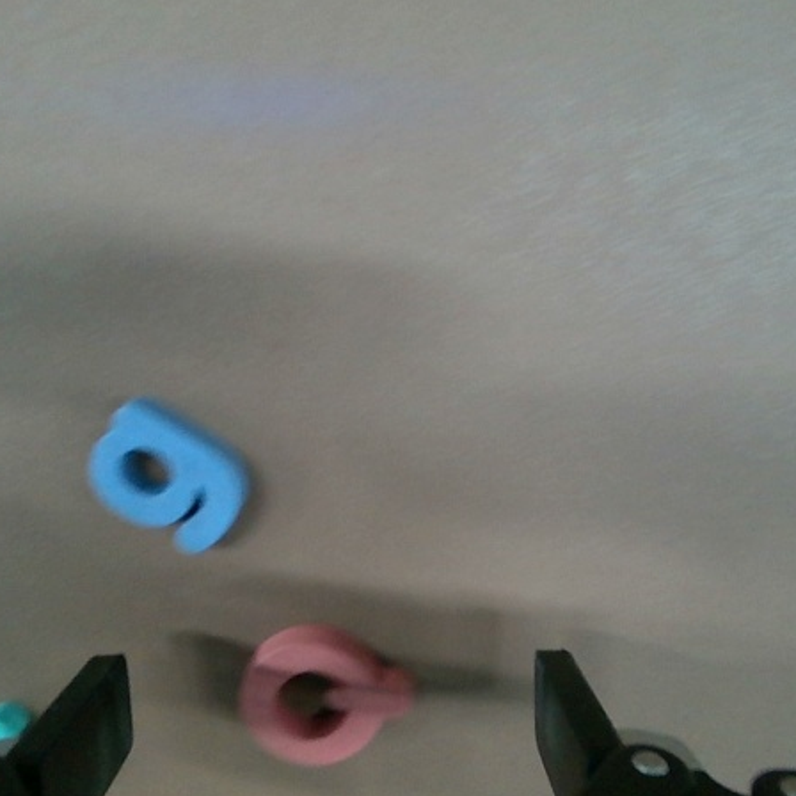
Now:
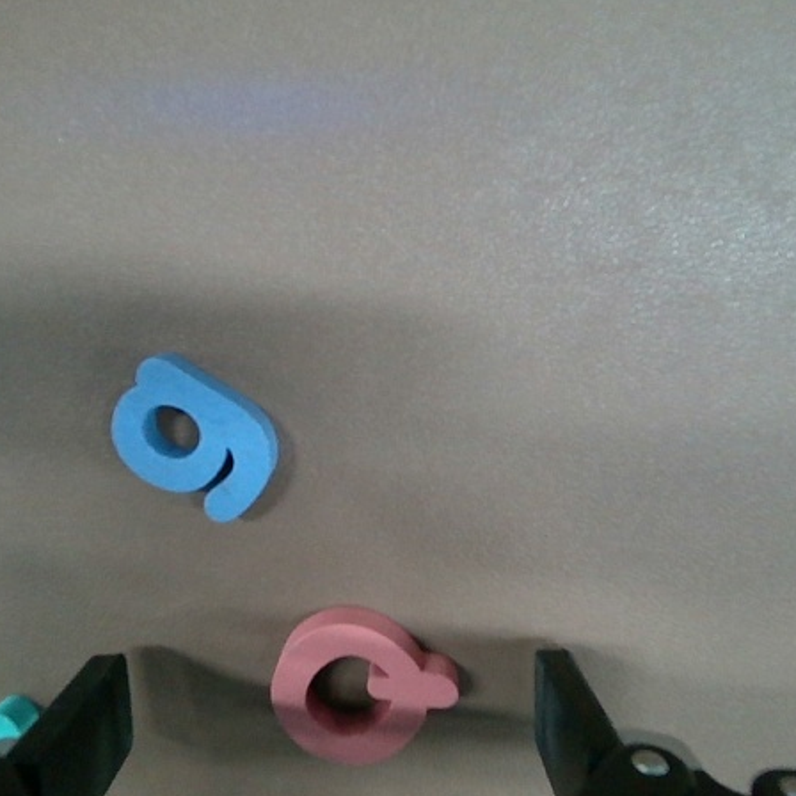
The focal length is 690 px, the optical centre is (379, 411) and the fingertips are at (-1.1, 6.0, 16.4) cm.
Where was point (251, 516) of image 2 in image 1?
[219, 546]
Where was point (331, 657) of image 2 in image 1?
[295, 673]
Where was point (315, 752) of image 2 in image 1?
[281, 758]
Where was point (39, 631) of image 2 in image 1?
[28, 643]
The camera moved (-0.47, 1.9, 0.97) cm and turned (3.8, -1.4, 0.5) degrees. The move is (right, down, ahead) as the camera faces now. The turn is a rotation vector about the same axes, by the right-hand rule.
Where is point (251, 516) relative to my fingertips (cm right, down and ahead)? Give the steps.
In image 1: (219, 546)
Lens distortion: small
Corrected for the turn = (219, 546) rotated by (-3.8, 1.4, -0.5) degrees = (236, 595)
Parallax in y = 595 - 516 = 79 px
Pixels from centre = 595 - 411 = 184 px
Depth = (focal length * move down - pixels from centre * move ahead) / parallax = (690 * 1.9 - 184 * 0.97) / 79 = (1311 - 178.48) / 79 = 1132.52 / 79 = 14.3 cm
Right of the camera = (x - centre x) * depth / focal length = (251 - 379) * 14.3 / 690 = -2.7 cm
Down from the camera = (y - centre y) * depth / focal length = (516 - 411) * 14.3 / 690 = 2.2 cm
From the fingertips = (right, down, depth) - fingertips = (-2.7, 2.2, 14.3) - (-1.1, 6.0, 16.4) = (-1.6, -3.8, -2.1) cm
Would closing now pinch that exact spot? no
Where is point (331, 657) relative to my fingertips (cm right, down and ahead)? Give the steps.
In image 1: (295, 673)
Lens distortion: small
Corrected for the turn = (295, 673) rotated by (-3.8, 1.4, -0.5) degrees = (312, 727)
Parallax in y = 727 - 657 = 70 px
Pixels from centre = 727 - 411 = 316 px
Depth = (focal length * move down - pixels from centre * move ahead) / parallax = (690 * 1.9 - 316 * 0.97) / 70 = (1311 - 306.52) / 70 = 1004.48 / 70 = 14.3 cm
Right of the camera = (x - centre x) * depth / focal length = (331 - 379) * 14.3 / 690 = -1.0 cm
Down from the camera = (y - centre y) * depth / focal length = (657 - 411) * 14.3 / 690 = 5.1 cm
From the fingertips = (right, down, depth) - fingertips = (-1.0, 5.1, 14.3) - (-1.1, 6.0, 16.4) = (0.1, -0.9, -2.1) cm
Would closing now pinch that exact spot? maybe
